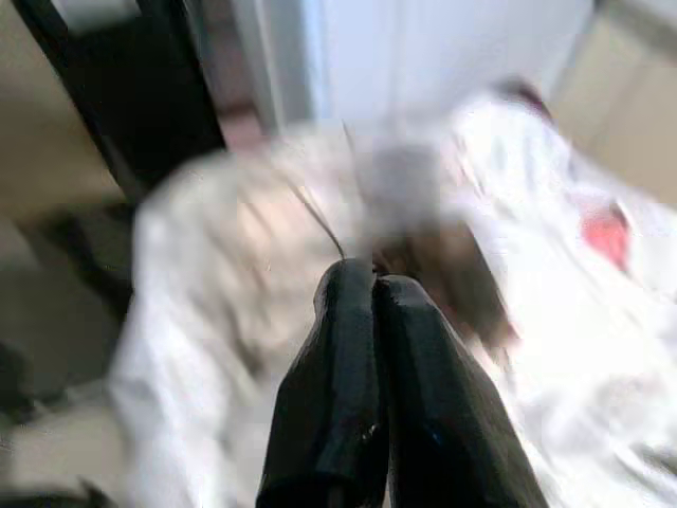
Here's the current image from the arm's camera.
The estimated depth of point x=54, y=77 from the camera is 406 millimetres.
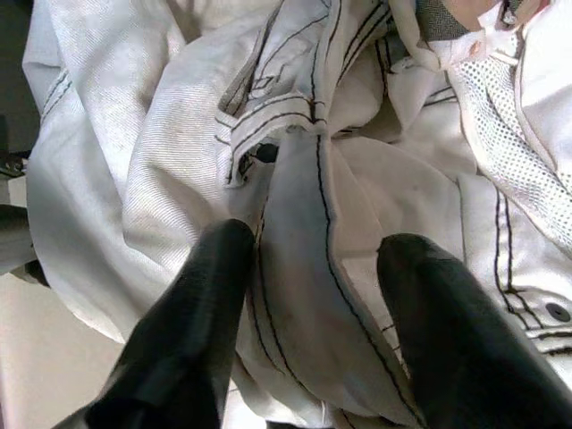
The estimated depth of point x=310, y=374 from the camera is 84 millimetres.
